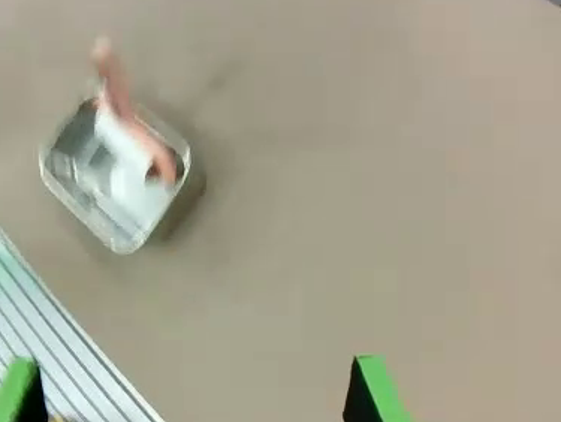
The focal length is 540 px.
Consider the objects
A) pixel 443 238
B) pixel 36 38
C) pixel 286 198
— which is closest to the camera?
pixel 443 238

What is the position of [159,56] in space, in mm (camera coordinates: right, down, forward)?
(-141, -186, 619)

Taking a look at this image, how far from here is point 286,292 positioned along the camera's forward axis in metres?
0.52

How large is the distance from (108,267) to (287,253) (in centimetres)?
20.9

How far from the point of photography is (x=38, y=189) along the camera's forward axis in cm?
63.8

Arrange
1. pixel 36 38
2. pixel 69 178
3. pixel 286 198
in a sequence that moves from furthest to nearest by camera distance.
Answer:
pixel 36 38 → pixel 69 178 → pixel 286 198

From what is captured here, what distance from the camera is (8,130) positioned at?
26.63 inches

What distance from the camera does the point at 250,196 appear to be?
55.1 cm

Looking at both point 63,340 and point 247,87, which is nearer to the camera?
point 247,87

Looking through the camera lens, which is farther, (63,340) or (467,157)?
(63,340)

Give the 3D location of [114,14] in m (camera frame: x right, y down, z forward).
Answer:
(-0.212, -0.261, 0.657)

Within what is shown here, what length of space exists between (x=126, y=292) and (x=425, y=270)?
31.7 cm

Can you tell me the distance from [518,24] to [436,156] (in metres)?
0.17

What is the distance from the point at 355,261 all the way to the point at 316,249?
0.131 feet

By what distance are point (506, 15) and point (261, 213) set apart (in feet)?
1.08

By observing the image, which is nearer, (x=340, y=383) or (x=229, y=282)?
(x=340, y=383)

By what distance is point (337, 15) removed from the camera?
22.01 inches

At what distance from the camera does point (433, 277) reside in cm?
48.3

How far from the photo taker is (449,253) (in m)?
0.48

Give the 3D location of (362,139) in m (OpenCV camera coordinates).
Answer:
(0.082, -0.070, 0.527)

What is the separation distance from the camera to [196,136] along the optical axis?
22.91 inches

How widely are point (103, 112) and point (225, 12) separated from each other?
184 millimetres

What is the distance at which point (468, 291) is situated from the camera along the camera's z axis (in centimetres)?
47.2
